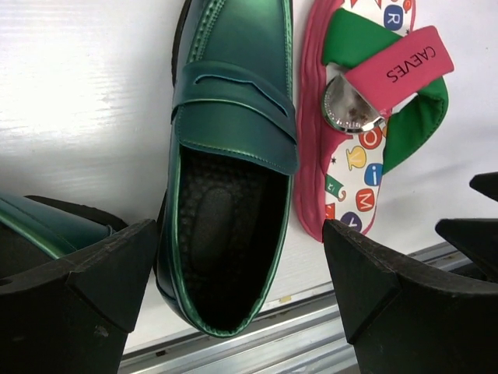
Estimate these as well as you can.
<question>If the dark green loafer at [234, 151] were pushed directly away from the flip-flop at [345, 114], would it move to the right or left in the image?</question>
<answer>Left</answer>
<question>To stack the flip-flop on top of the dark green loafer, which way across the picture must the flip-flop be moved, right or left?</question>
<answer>Left</answer>
